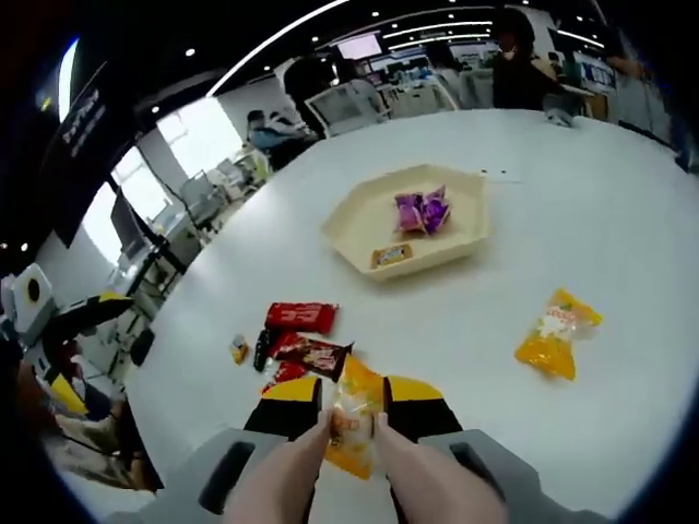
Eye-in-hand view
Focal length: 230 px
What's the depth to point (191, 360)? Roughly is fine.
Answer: About 0.26 m.
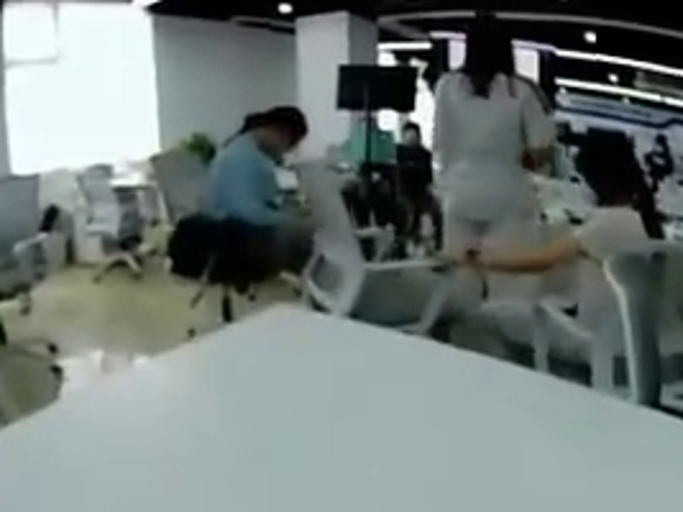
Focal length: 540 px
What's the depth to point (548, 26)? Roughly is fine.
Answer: About 5.67 m.
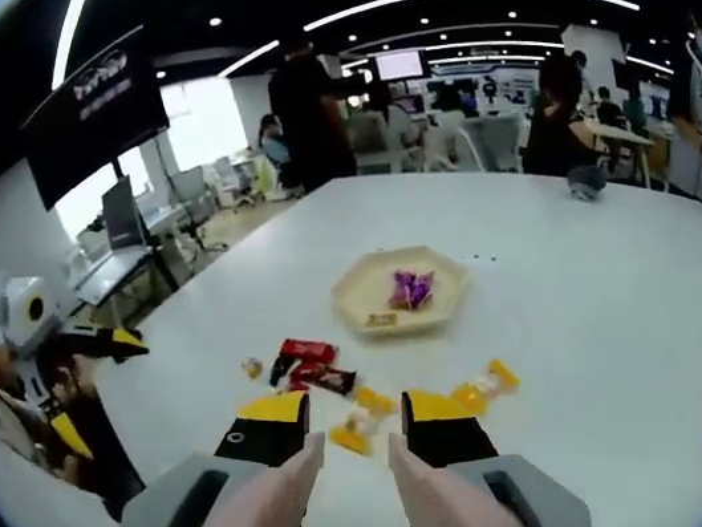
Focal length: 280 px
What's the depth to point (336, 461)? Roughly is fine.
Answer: About 0.24 m.
